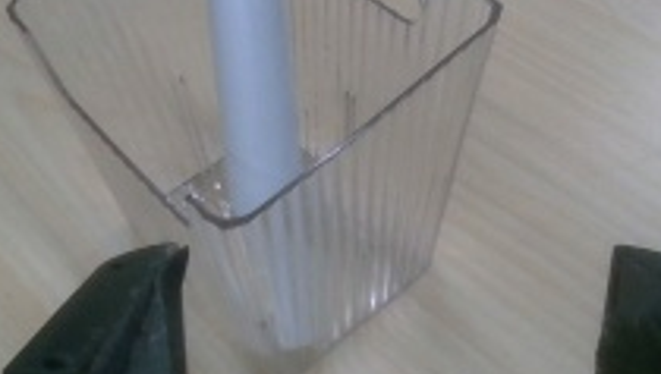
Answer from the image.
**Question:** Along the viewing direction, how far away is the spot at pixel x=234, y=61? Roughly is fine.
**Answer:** 0.21m.

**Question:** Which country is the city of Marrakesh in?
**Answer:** Marrakesh is in Morocco.

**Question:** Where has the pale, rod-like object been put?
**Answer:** Inside the clear ribbed container

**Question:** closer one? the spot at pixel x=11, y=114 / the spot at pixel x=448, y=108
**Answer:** The spot at pixel x=448, y=108.

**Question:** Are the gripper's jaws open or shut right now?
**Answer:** The gripper is open, with a wide gap between its two dark jaws.

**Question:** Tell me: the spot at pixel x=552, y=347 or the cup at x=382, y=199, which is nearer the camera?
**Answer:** The cup at x=382, y=199.

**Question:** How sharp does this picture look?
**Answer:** It looks rather soft and slightly blurry, with little fine detail.

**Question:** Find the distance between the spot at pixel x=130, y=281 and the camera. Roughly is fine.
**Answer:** 0.09m.

